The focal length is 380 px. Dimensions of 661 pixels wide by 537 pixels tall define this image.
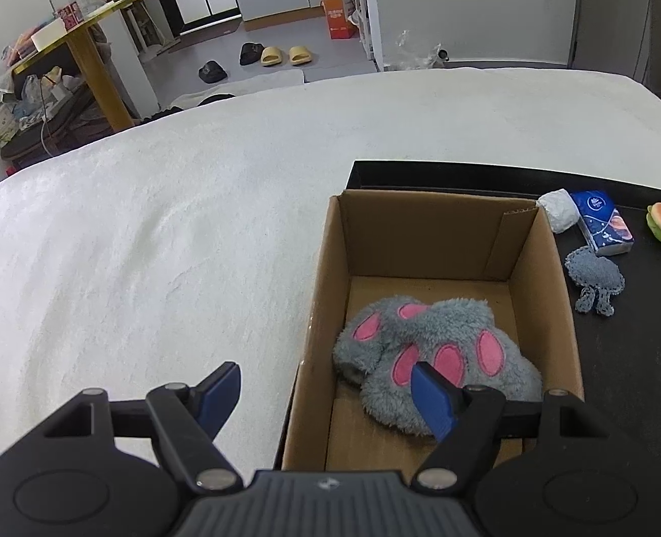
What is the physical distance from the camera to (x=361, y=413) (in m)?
0.252

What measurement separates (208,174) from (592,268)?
0.476 meters

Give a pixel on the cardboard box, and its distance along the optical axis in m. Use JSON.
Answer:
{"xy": [433, 225], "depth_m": 0.269}

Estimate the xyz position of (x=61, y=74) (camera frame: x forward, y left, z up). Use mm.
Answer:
(1070, 1075, 792)

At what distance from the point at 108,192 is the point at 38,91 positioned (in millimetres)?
1030

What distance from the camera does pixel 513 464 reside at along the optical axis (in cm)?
6.0

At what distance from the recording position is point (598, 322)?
26.4 centimetres

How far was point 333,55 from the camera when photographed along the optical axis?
1.686 m

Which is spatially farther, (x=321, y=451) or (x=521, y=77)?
(x=521, y=77)

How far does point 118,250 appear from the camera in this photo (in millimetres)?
436

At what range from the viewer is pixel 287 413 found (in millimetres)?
280

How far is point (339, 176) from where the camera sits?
439mm

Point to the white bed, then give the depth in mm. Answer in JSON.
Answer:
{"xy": [180, 225], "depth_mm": 439}

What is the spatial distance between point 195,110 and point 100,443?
2.206 ft

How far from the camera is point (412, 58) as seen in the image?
4.247 feet

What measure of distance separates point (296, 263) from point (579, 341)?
0.272 m

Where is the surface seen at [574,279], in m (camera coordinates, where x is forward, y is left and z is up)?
(0.285, -0.218, -0.009)

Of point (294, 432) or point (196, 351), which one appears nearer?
point (294, 432)

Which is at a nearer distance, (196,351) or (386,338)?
(386,338)
